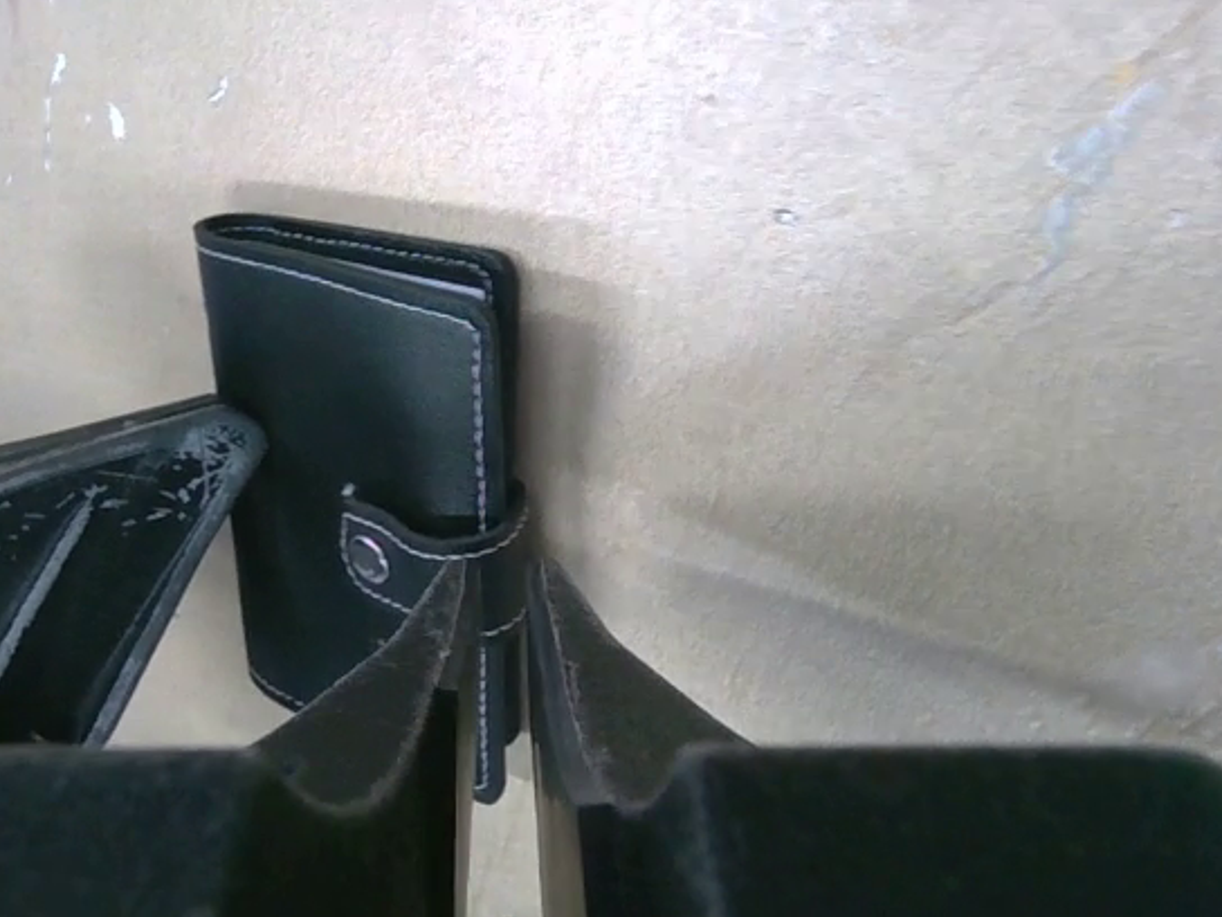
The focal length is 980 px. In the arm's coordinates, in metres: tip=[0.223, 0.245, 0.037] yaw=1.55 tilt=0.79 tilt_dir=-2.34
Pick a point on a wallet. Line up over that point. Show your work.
Wallet: at (365, 320)
Spot straight below the gripper: (603, 511)
Gap right in the picture ≈ -0.041 m
Gap up in the picture ≈ 0.031 m
Picture right, in the arm's axes = (cos(yaw), sin(yaw)) = (cos(1.55), sin(1.55)) = (0.021, 1.000)
Picture up, in the arm's axes = (-sin(yaw), cos(yaw)) = (-1.000, 0.021)
Move = gap right × picture right + gap up × picture up = -0.041 × (0.021, 1.000) + 0.031 × (-1.000, 0.021) = (-0.032, -0.040) m
Target = tip + move = (0.223, 0.245) + (-0.032, -0.040) = (0.191, 0.205) m
Distance to move = √((-0.032)² + (-0.040)²) = 0.051 m
Lined up before the move (within 0.02 m)? 0.051 ≥ 0.02, so no
